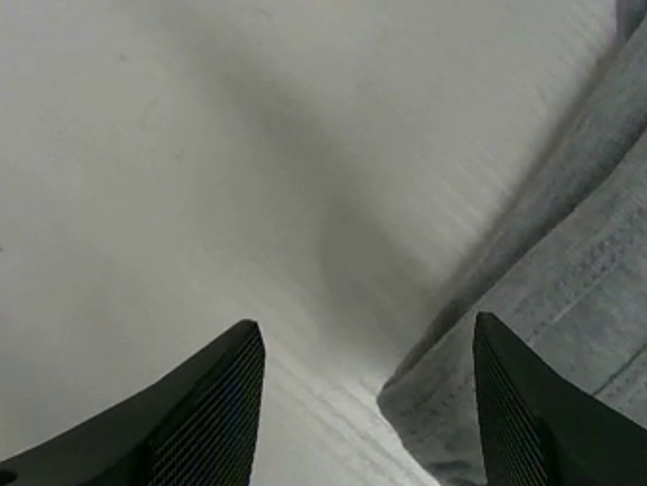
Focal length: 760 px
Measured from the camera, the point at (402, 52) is 17.0 centimeters away.
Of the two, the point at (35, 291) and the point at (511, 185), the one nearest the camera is the point at (511, 185).
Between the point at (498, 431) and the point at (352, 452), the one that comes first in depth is the point at (498, 431).
